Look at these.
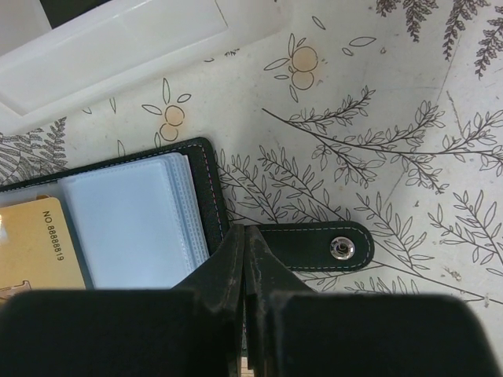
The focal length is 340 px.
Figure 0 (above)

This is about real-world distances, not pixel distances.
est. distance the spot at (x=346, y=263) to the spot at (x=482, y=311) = 5.6 centimeters
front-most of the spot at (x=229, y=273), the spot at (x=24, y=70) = the spot at (x=229, y=273)
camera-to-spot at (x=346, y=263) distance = 14.3 centimeters
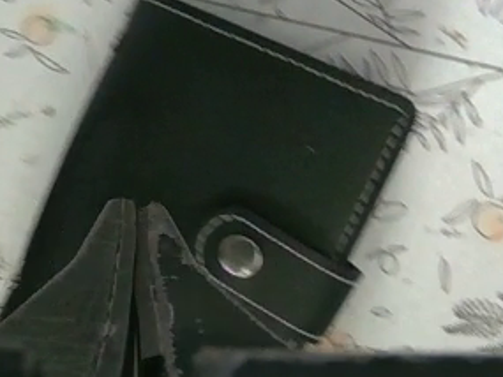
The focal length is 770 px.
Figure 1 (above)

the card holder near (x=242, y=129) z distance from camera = 19.1 centimeters
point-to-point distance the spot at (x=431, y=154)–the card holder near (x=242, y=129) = 5.1 centimeters
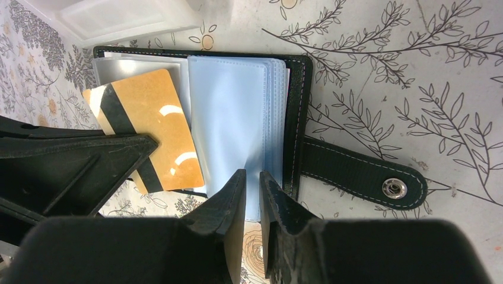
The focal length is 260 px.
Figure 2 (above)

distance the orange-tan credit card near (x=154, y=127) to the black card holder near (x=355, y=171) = 12.6 centimeters
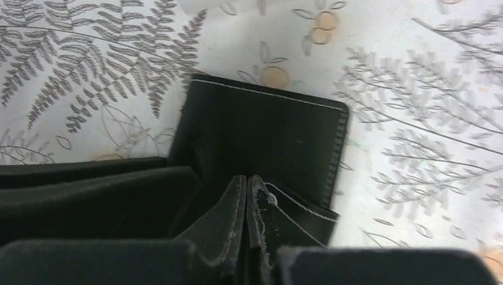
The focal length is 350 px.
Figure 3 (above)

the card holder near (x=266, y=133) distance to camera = 16.0 centimeters
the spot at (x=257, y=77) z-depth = 16.7 centimeters
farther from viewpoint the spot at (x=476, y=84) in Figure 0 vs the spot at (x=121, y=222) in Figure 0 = the spot at (x=121, y=222) in Figure 0
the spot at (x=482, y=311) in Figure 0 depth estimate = 13.5 centimeters
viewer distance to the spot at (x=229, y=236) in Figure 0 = 12.6 centimeters
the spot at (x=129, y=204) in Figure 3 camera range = 12.7 centimeters
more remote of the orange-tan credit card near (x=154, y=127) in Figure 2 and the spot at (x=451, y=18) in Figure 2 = the orange-tan credit card near (x=154, y=127) in Figure 2
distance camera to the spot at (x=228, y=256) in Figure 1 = 19.0 centimeters
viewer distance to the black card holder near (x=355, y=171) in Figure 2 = 12.4 centimeters
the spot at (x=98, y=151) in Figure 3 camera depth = 17.2 centimeters
